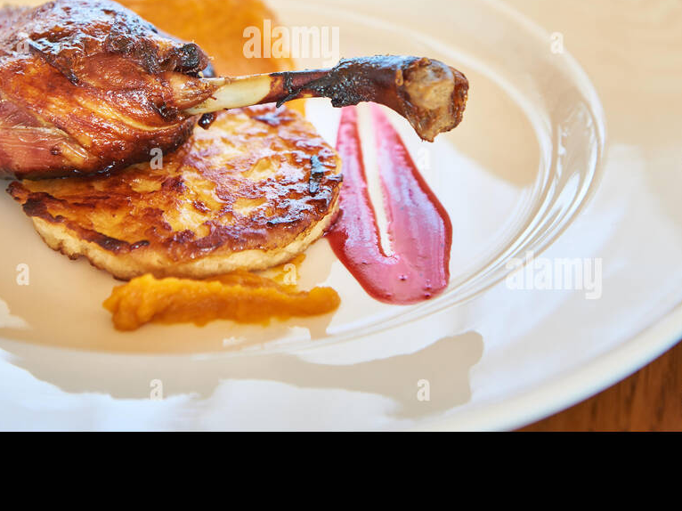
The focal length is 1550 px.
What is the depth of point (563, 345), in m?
0.38
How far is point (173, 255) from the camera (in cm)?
41.5
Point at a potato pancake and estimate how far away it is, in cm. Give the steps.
Pixel: (198, 201)
Edge pixels: (37, 231), (338, 173)
Apparent size = √((338 - 37)² + (231 - 173)²) = 307 px
Actual size ≈ 8.5 cm
Depth = focal length × actual size / apparent size = 1550 × 8.5 / 307 = 42.9 cm
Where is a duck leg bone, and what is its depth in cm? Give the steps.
Pixel: (353, 85)
Edge pixels: (201, 83), (467, 92)
Apparent size = √((467 - 201)² + (92 - 83)²) = 266 px
Actual size ≈ 7.3 cm
Depth = focal length × actual size / apparent size = 1550 × 7.3 / 266 = 42.5 cm
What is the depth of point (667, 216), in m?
0.42
